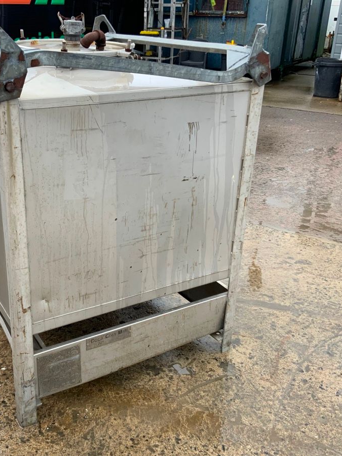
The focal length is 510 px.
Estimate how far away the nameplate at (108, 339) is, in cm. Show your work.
Opposite edges: (85, 345), (131, 330)
Physical size: about 18.6 cm
Apparent size = sqrt((131 - 85)^2 + (345 - 330)^2) = 48 px
Depth = focal length * physical size / apparent size = 510 * 18.6 / 48 = 197.6 cm
